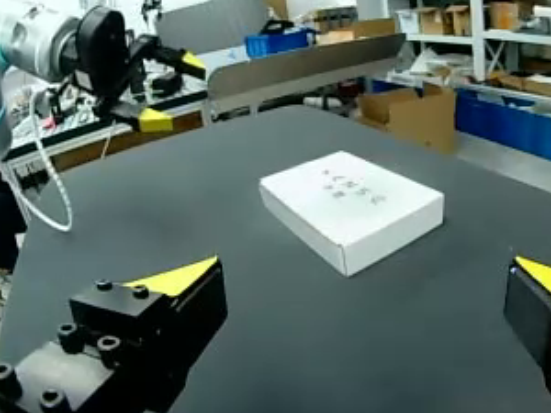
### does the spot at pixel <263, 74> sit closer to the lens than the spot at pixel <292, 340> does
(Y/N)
N

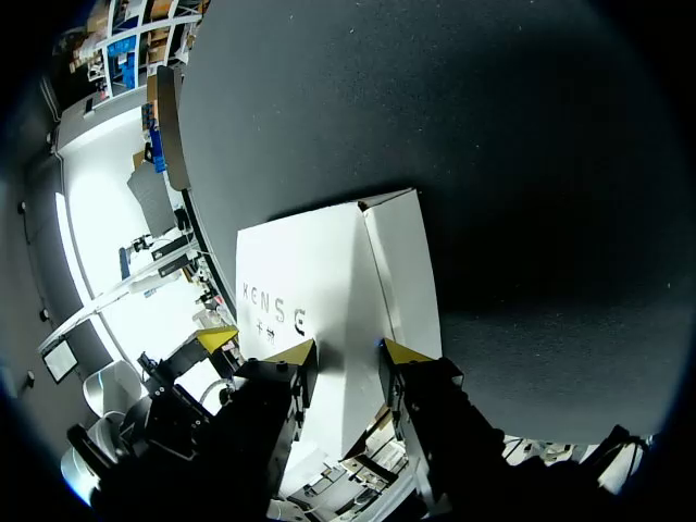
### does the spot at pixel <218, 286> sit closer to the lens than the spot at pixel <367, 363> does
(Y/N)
N

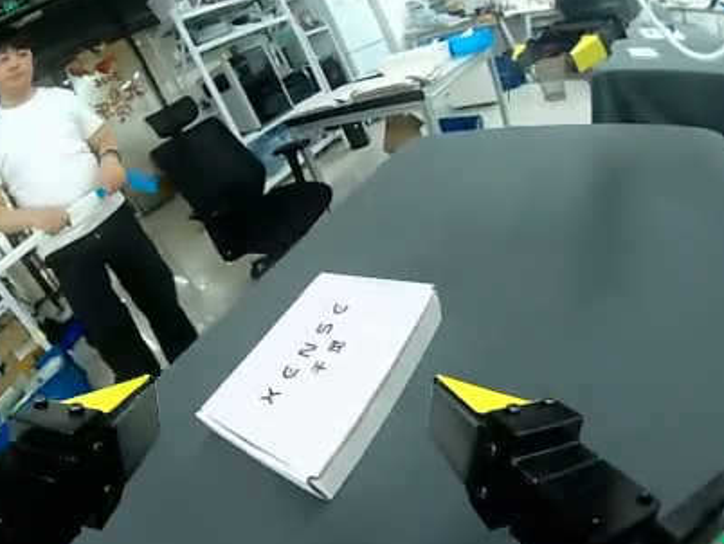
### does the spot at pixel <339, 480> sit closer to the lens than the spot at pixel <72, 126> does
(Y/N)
Y

